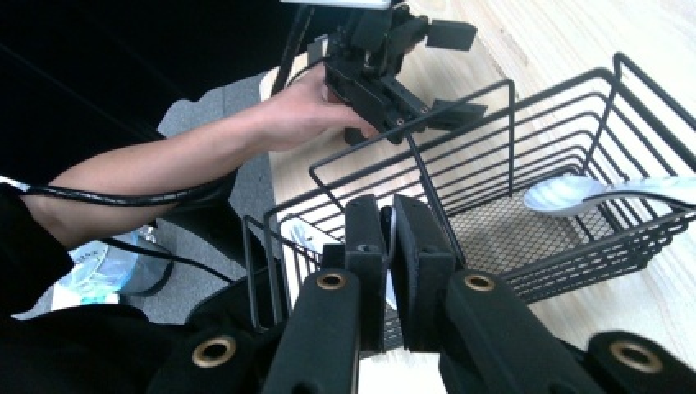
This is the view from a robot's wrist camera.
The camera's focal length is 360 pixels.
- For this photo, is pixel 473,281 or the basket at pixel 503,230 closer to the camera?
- Pixel 473,281.
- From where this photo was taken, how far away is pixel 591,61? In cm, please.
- 31.7 centimetres.
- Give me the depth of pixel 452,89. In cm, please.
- 36.1 centimetres.
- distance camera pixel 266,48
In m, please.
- 1.254 metres.
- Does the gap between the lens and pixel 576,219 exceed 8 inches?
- Yes.
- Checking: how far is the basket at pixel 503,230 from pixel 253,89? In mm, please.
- 1341 millimetres.
